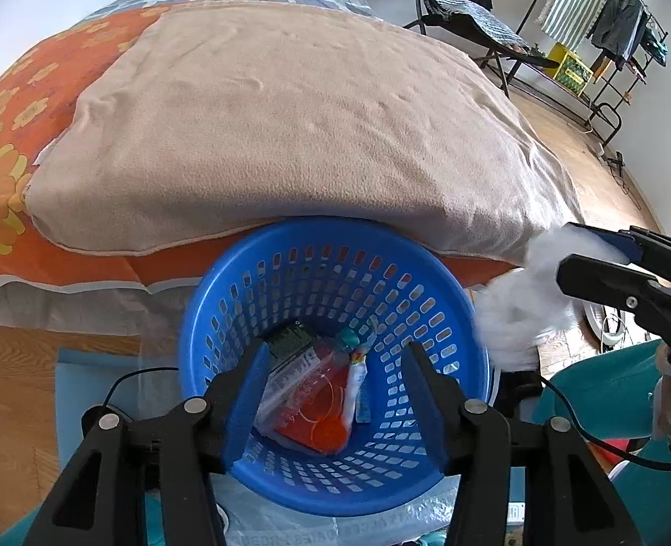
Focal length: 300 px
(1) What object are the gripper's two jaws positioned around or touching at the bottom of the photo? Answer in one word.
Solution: Basket
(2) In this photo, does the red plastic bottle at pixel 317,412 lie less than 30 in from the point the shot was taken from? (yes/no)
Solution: yes
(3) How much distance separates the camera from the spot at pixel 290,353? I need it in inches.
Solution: roughly 15.4 in
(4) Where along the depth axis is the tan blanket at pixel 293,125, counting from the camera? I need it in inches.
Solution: roughly 9.3 in
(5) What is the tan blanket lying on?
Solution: An orange floral cloth
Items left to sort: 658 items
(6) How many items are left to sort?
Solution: There are 658 items left to sort.
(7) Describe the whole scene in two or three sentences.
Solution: A blue plastic basket with holes in its sides holds a few packaged items, with black gripper jaws in front of it. Behind it, a tan blanket lies over orange floral fabric. In the background are a dark chair, a rack with hanging clothes and a wooden-looking floor.
